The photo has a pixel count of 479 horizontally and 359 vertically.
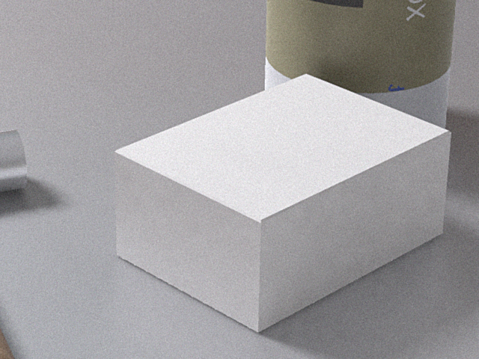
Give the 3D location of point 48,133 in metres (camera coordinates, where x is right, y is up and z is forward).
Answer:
(-0.092, 0.022, 0.773)

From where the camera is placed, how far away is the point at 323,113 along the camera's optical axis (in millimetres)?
681

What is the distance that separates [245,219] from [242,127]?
0.247 feet

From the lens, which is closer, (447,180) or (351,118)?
(351,118)

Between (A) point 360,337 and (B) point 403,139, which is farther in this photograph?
(B) point 403,139

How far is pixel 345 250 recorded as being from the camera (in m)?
0.642

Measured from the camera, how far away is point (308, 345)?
612 mm

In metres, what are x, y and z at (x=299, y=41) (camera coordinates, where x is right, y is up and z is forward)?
(0.027, 0.062, 0.725)

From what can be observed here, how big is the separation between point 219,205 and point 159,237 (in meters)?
0.044

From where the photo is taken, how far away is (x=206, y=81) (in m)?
0.831

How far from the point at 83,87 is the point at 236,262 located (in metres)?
0.237

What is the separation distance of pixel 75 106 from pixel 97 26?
0.107 meters

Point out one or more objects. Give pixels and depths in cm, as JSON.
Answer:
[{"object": "box", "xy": [280, 197], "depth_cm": 61.2}]

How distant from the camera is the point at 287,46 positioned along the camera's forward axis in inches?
28.83

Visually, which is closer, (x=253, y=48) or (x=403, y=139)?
(x=403, y=139)

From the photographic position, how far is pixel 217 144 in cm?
65.2

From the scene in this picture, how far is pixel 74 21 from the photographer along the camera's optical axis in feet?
2.963

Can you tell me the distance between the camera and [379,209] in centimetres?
65.0
